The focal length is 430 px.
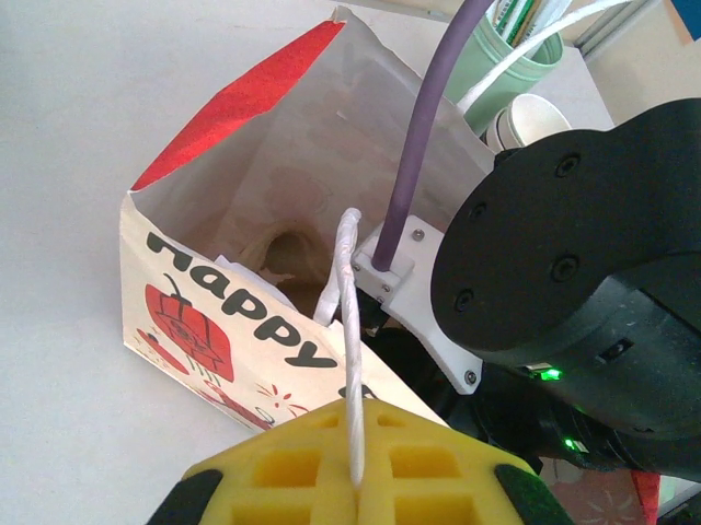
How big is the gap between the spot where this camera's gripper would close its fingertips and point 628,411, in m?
0.07

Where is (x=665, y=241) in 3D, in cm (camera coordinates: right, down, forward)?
(5.2, -0.3, 7.0)

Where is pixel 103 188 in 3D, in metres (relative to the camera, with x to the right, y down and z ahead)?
(-0.215, -0.064, 0.370)

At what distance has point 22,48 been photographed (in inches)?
15.18

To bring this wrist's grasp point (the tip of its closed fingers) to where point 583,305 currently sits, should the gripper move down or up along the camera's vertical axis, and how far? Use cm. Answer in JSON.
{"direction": "up", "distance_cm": 2.7}

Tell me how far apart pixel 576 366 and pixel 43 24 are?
1.706ft

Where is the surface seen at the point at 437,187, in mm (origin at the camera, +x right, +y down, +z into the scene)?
(47, -40, 234)

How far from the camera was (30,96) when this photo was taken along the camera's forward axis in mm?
373

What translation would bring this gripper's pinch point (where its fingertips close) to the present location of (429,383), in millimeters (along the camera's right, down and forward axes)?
(34, 20, 101)

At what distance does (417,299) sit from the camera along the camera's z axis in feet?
0.61

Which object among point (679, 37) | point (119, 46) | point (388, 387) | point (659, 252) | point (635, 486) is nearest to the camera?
point (659, 252)

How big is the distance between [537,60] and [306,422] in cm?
52.6

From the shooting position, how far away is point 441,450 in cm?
7.1

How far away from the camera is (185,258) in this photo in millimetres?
148

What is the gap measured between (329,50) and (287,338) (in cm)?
12.4

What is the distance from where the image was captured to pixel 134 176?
1.262 feet

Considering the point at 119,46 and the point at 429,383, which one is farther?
the point at 119,46

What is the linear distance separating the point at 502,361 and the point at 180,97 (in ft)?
1.43

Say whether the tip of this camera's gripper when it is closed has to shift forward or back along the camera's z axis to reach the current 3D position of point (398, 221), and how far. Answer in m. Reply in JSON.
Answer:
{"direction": "forward", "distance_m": 0.072}

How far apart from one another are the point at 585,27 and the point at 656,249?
94.3 centimetres

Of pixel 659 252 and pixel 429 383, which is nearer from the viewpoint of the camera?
pixel 659 252

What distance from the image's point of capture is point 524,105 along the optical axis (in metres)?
0.43

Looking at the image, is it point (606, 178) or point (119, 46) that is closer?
point (606, 178)

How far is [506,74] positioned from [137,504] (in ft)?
1.64

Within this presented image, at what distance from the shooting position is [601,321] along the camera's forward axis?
0.269 feet

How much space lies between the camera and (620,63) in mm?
801

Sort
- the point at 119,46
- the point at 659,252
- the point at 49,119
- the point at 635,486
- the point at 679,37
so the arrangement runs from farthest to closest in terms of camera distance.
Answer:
the point at 679,37 → the point at 119,46 → the point at 49,119 → the point at 635,486 → the point at 659,252
